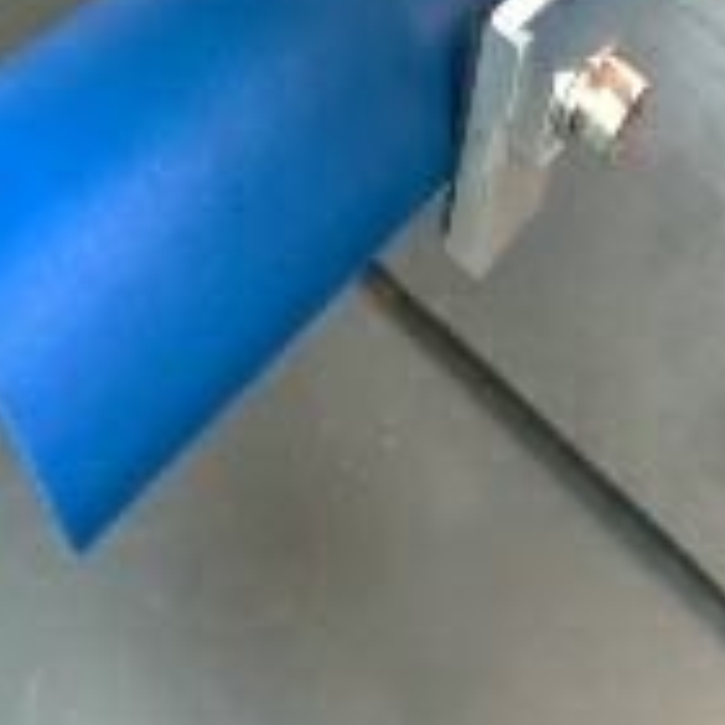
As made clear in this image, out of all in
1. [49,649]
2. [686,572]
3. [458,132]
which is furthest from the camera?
[686,572]

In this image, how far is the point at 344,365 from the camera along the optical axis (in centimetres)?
32.3

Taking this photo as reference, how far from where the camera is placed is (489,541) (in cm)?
30.3

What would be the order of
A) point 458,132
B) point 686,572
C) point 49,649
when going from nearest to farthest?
point 458,132
point 49,649
point 686,572

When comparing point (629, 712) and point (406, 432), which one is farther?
point (406, 432)

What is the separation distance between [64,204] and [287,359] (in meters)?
0.22

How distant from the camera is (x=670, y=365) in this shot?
295 millimetres

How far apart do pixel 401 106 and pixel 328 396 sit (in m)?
0.20

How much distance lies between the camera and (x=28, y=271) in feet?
0.33

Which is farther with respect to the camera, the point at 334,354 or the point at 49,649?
the point at 334,354

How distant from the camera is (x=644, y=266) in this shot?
0.968 ft

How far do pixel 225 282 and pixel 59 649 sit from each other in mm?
196

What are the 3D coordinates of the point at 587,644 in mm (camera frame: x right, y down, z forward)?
(77, 72, 293)

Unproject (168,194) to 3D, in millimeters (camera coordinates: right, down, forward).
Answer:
(-26, -17, 106)

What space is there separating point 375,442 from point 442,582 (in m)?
0.05

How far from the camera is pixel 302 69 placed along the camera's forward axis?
4.52 inches

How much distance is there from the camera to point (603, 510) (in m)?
0.31

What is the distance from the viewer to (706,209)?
11.27 inches

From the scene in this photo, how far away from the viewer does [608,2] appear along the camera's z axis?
0.361 ft

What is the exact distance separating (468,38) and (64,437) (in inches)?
3.00

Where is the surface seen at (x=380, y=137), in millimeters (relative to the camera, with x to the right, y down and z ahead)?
(3, -26, 121)
